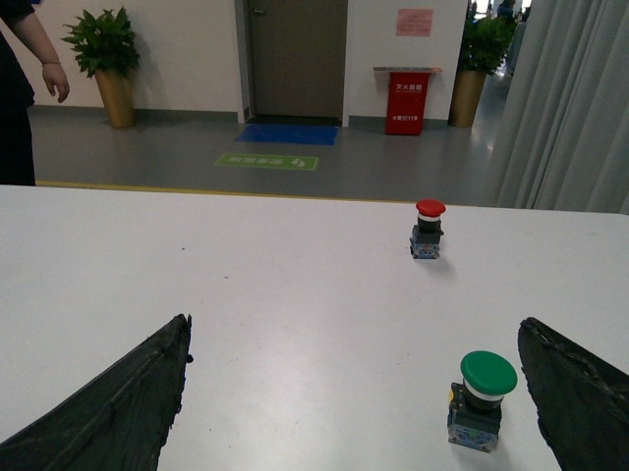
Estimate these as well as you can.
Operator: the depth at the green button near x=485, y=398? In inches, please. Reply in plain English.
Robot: From where the picture was taken, the green button near x=485, y=398 is about 9.7 in away.
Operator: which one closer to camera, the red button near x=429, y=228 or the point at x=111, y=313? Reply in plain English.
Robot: Looking at the red button near x=429, y=228 and the point at x=111, y=313, the camera sits closer to the point at x=111, y=313.
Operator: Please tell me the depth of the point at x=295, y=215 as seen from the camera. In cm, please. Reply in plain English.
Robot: The range from the camera to the point at x=295, y=215 is 62.8 cm.
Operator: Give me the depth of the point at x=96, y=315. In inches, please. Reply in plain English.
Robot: From where the picture was taken, the point at x=96, y=315 is about 16.8 in away.
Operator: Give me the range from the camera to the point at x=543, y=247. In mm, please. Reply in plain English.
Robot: The estimated depth of the point at x=543, y=247 from the camera is 551 mm.
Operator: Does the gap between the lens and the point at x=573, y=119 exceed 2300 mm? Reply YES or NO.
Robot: NO
